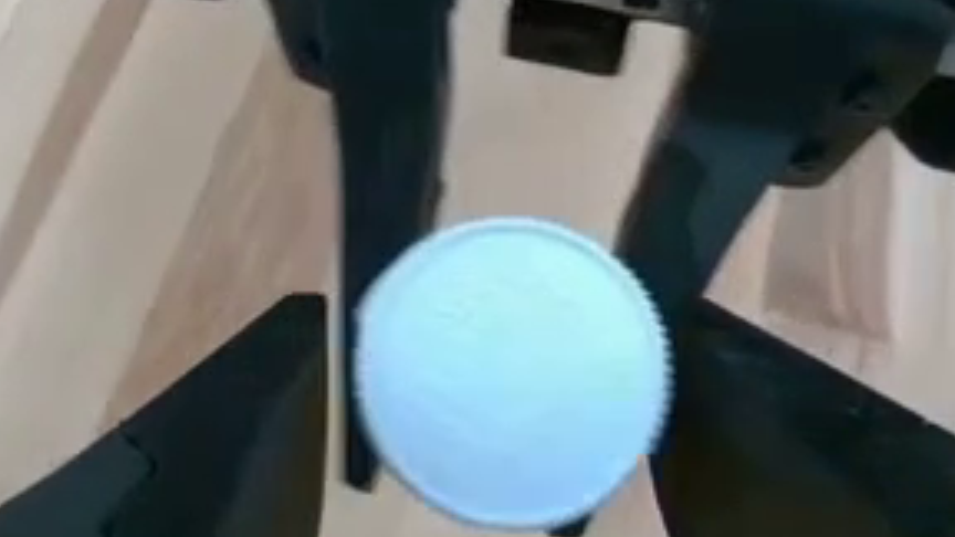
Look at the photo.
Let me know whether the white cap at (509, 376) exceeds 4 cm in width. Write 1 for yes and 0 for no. 0
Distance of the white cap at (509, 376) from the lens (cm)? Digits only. 9.2
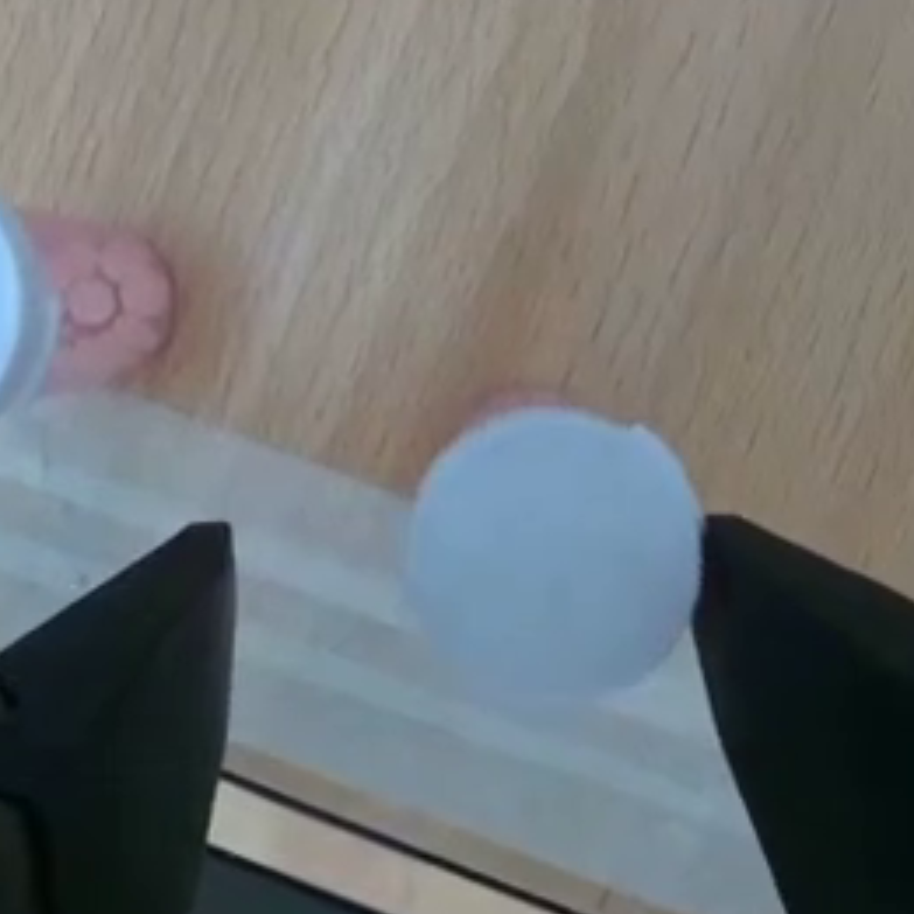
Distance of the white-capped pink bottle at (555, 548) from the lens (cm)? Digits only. 10.0
